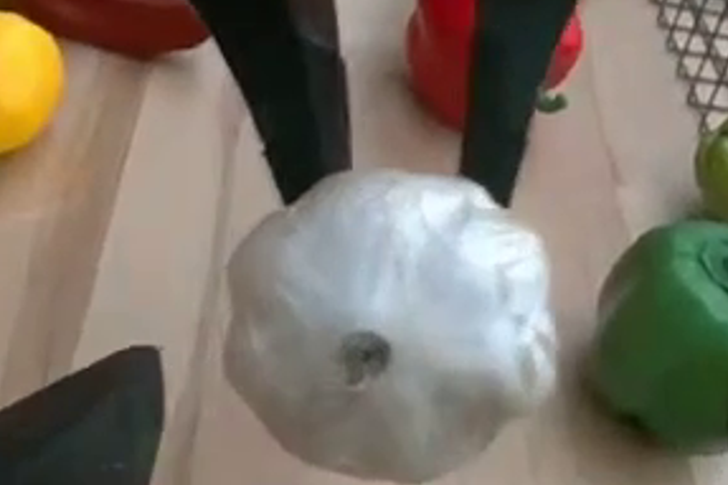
If the lens is focused on the white garlic bulb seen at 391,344, should I tell the photographer to turn the focus farther or nearer to sharpen the red pepper seen at 442,19?
Answer:
Farther.
To swap the places of the red pepper seen at 442,19 and the green pepper seen at 714,303, which way in the image must the green pepper seen at 714,303 move, right or left?
Answer:
Left.
If a loop walks image rows from top to bottom, which of the green pepper seen at 714,303 or the red pepper seen at 442,19 does it hit last?
Answer:
The green pepper.
If the green pepper seen at 714,303 and the white garlic bulb were packed into a tray keeping their left-to-right order from the photo, which end would the white garlic bulb go in, left or right?
Answer:
Left.
